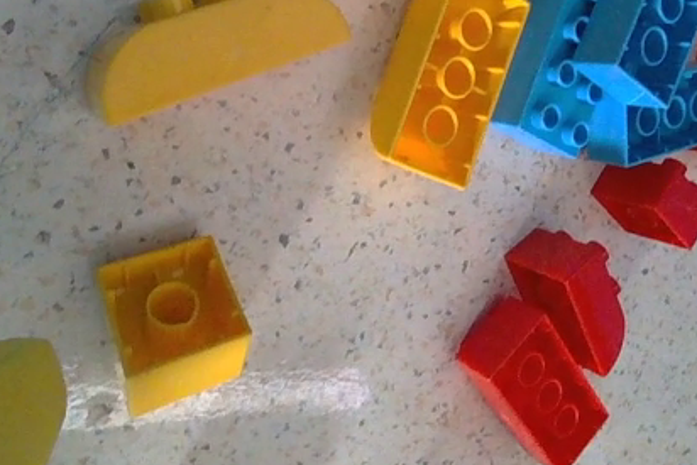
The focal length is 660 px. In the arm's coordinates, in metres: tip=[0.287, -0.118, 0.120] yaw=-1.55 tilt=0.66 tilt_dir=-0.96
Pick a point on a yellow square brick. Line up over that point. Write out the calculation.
Yellow square brick: at (175, 322)
Going straight down, the gripper lands at: (179, 217)
Gap right in the picture ≈ -0.006 m
Gap up in the picture ≈ -0.023 m
Picture right, in the arm's axes = (cos(yaw), sin(yaw)) = (cos(-1.55), sin(-1.55)) = (0.021, -1.000)
Picture up, in the arm's axes = (-sin(yaw), cos(yaw)) = (1.000, 0.021)
Move = gap right × picture right + gap up × picture up = -0.006 × (0.021, -1.000) + (-0.023) × (1.000, 0.021) = (-0.023, 0.006) m
Goal = tip + move = (0.287, -0.118) + (-0.023, 0.006) = (0.264, -0.112) m
Distance to move = √((-0.023)² + 0.006²) = 0.024 m
Lined up already (within 0.02 m)? 0.024 ≥ 0.02, so no
